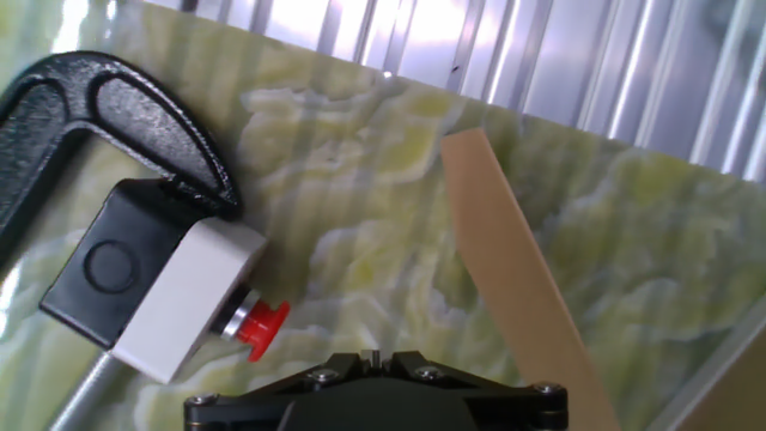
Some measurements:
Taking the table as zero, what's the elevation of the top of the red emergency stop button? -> about 4.9 cm
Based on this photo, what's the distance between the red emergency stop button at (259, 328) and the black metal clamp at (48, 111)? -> about 16.2 cm
